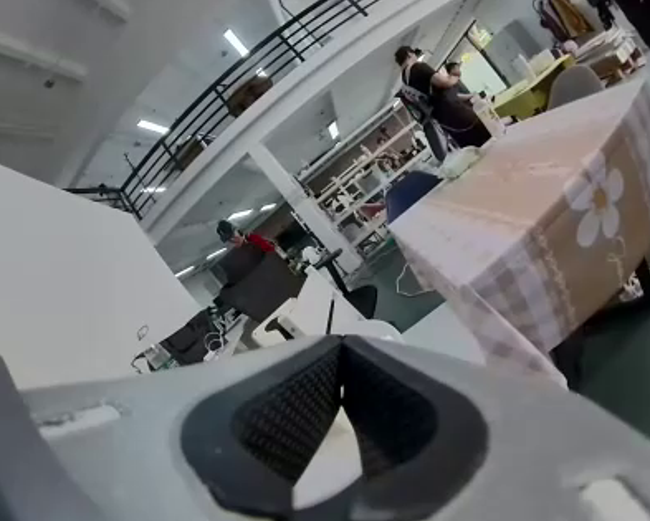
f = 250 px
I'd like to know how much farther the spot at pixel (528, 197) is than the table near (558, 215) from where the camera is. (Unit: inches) 2.7 inches
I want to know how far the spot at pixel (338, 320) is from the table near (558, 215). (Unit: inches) 24.3 inches
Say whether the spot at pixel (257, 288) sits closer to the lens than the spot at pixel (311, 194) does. yes
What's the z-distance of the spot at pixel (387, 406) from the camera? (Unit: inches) 3.2 inches
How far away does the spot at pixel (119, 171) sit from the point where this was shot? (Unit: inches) 153.3 inches
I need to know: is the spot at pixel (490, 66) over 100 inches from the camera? yes
